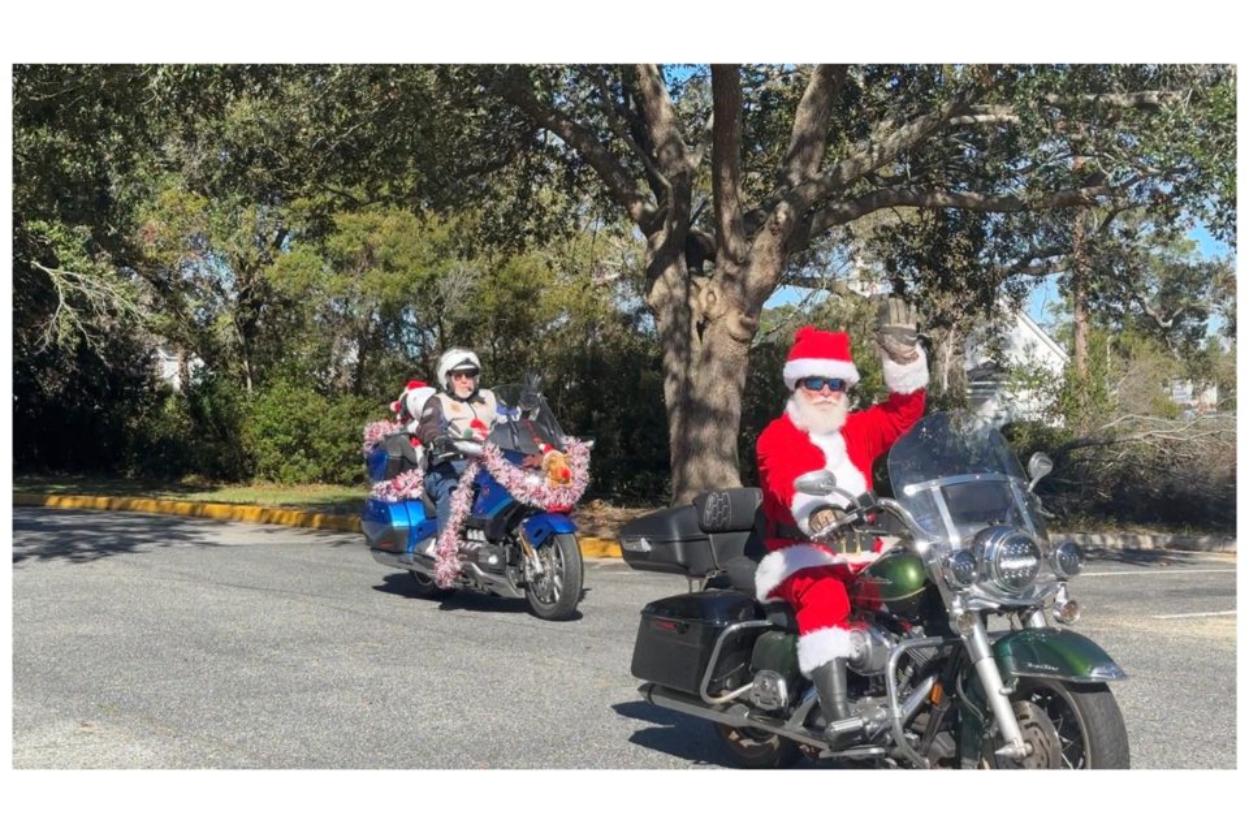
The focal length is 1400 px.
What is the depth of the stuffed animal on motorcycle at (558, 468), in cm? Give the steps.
Endpoints: (553, 449), (553, 487)
Actual size ≈ 26.5 cm
Size in pixels = 487 − 449 = 38 px
Distance = focal length × actual size ÷ size in pixels = 1400 × 26.5 ÷ 38 = 976.3 cm
